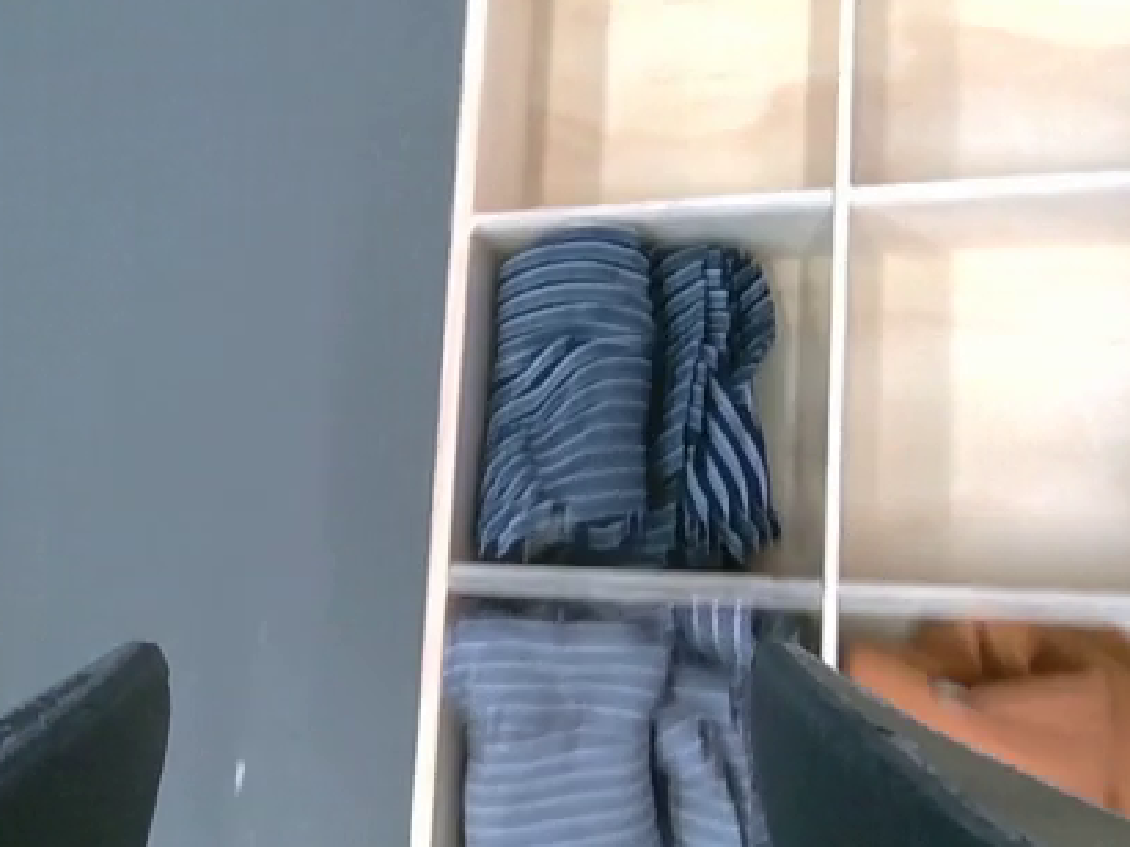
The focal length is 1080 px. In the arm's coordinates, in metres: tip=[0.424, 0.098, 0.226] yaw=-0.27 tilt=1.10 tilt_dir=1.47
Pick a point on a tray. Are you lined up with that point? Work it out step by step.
Tray: pixel (1037, 45)
Spot straight below the gripper: (647, 703)
Offset right in the picture ≈ 0.120 m
Offset up in the picture ≈ 0.198 m
Picture right, in the arm's axes = (cos(yaw), sin(yaw)) = (cos(-0.27), sin(-0.27)) = (0.964, -0.267)
Picture up, in the arm's axes = (-sin(yaw), cos(yaw)) = (0.267, 0.964)
Move = offset right × picture right + offset up × picture up = 0.120 × (0.964, -0.267) + 0.198 × (0.267, 0.964) = (0.169, 0.159) m
New position = tip + move = (0.424, 0.098) + (0.169, 0.159) = (0.593, 0.257) m
Length of the move = √(0.169² + 0.159²) = 0.232 m
Lined up (within 0.02 m)? 0.232 ≥ 0.02, so no
